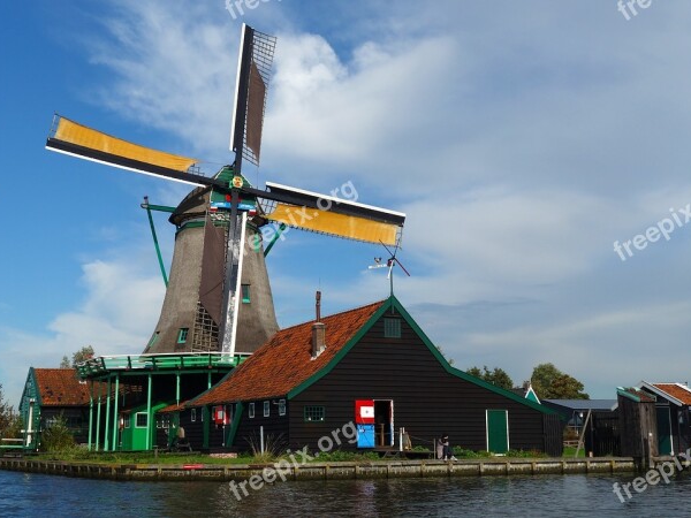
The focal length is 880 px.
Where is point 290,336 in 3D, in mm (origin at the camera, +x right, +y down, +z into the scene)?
(-2822, 4007, 45154)

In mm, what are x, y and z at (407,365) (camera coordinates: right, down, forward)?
(2725, 4724, 39006)

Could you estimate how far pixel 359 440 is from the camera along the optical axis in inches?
1469

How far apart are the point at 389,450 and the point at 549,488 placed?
326 inches

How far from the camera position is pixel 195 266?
49.9m

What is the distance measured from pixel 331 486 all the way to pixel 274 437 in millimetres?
7514

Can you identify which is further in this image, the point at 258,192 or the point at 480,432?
the point at 258,192

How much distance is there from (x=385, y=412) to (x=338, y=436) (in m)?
2.95

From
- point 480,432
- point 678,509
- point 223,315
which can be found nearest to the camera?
point 678,509

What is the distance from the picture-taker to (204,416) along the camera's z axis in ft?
143

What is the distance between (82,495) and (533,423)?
21038mm

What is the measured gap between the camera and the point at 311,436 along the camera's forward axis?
36.8m

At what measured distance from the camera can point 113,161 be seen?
46.9 meters

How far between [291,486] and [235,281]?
19427mm

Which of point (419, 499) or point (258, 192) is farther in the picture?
point (258, 192)

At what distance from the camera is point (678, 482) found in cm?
3384

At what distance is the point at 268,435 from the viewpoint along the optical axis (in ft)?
125

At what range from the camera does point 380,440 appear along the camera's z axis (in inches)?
1513

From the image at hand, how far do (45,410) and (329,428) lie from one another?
30.5m

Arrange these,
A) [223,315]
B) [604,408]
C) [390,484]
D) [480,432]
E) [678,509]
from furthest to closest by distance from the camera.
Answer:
[604,408], [223,315], [480,432], [390,484], [678,509]

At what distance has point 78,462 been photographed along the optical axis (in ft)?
132

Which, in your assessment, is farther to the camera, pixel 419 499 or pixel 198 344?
pixel 198 344

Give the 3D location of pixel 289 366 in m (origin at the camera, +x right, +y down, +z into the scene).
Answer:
(-2.62, 5.05, 41.10)
